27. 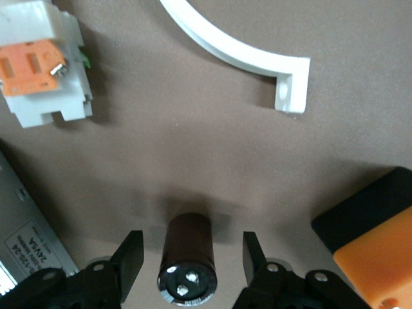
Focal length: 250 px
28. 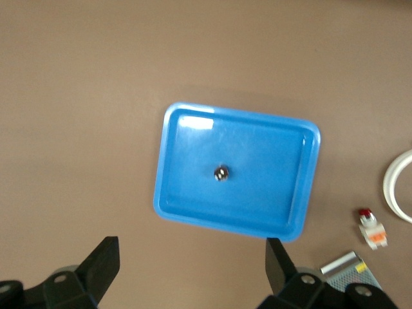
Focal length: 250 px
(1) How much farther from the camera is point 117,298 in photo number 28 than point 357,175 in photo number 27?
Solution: 47.6 cm.
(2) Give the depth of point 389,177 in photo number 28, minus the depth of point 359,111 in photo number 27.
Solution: 37.6 cm.
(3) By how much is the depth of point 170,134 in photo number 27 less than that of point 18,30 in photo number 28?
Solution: 44.7 cm.
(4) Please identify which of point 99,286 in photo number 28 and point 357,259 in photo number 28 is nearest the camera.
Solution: Point 99,286 in photo number 28.
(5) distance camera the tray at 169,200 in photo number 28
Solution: 58.8 cm.
